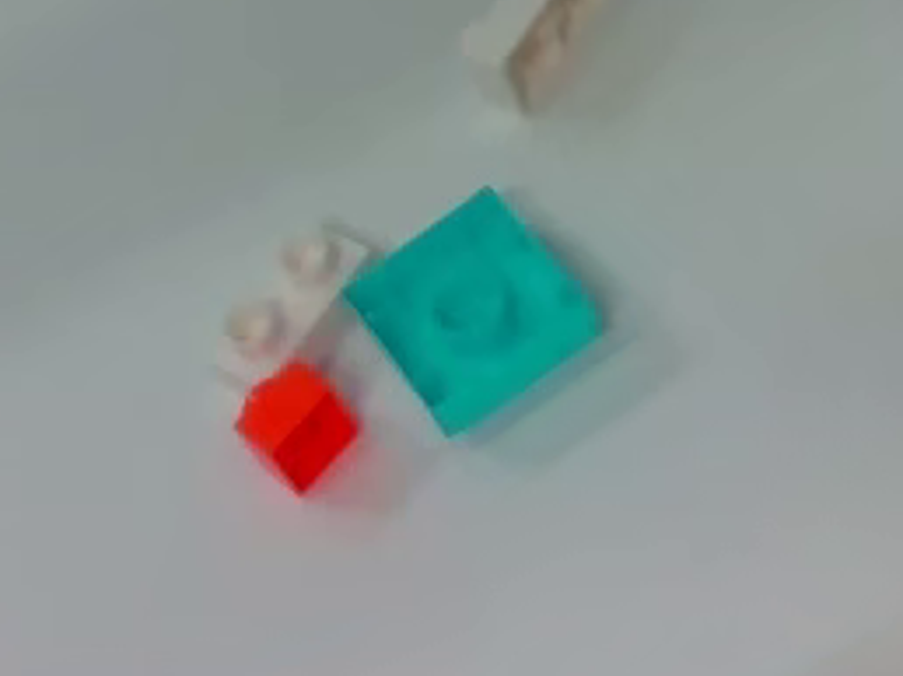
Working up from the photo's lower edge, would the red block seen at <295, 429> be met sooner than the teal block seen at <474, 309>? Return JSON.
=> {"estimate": "yes"}
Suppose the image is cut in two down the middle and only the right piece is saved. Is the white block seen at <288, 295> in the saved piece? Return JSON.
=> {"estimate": "no"}
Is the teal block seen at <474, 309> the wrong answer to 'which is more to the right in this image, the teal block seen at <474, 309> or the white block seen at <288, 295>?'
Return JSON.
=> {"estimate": "no"}
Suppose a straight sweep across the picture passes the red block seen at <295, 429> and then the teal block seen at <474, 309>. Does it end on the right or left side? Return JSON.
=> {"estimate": "right"}
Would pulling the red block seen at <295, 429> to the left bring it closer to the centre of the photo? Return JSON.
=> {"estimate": "no"}
